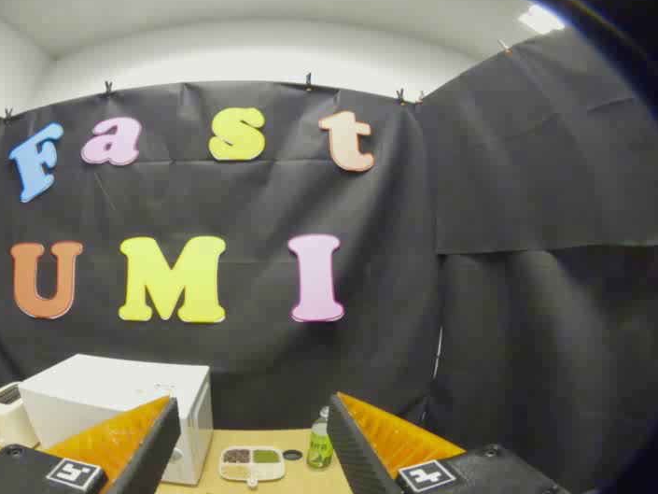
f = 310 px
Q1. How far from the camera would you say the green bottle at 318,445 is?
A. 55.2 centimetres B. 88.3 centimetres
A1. A. 55.2 centimetres

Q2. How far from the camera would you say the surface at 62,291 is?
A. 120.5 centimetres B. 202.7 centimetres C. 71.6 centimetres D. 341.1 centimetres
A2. C. 71.6 centimetres

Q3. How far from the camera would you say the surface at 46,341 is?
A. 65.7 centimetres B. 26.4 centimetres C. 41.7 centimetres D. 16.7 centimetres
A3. A. 65.7 centimetres

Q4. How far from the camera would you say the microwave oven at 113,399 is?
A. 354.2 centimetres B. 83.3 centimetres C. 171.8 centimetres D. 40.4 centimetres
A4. D. 40.4 centimetres

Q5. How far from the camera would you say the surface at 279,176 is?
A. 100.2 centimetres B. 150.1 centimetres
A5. A. 100.2 centimetres

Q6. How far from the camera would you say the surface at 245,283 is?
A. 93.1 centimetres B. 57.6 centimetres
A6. A. 93.1 centimetres

